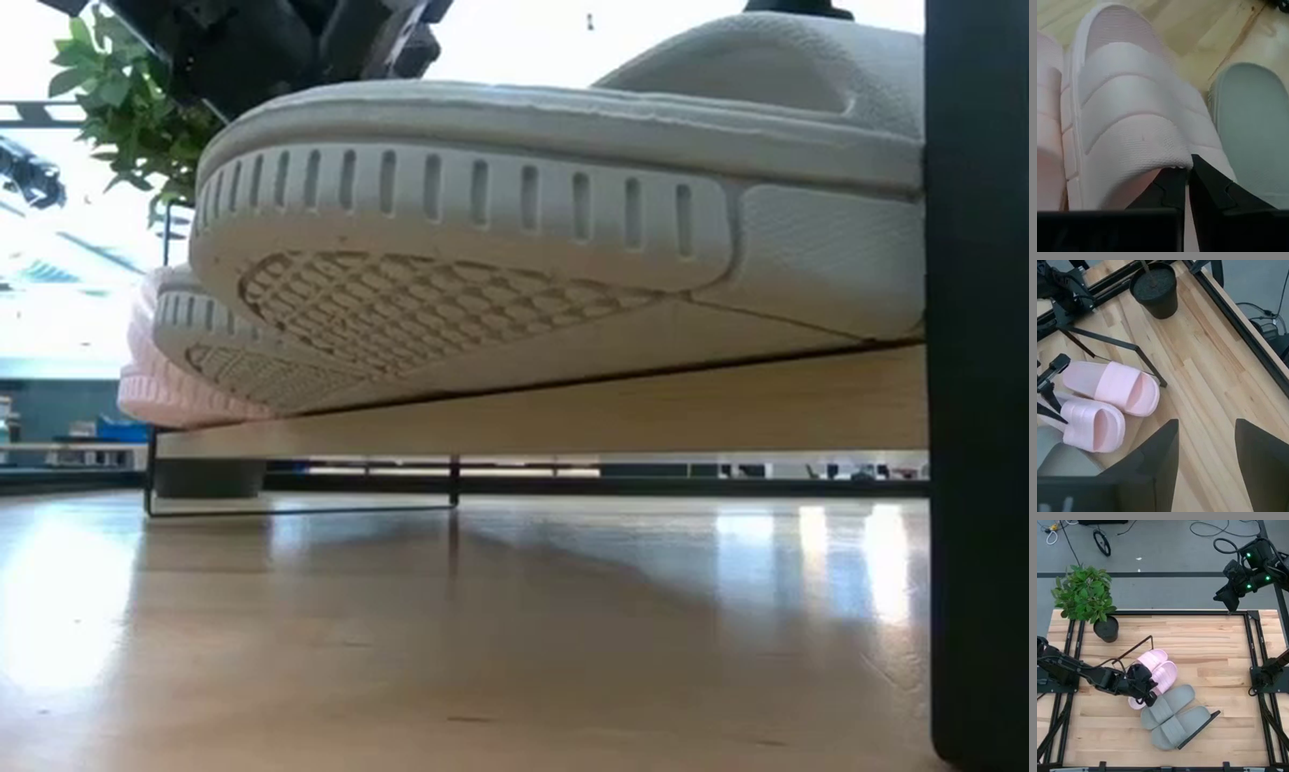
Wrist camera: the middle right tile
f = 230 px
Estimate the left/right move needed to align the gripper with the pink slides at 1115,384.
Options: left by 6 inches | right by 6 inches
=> left by 6 inches
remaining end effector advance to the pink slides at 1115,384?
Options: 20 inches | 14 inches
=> 14 inches
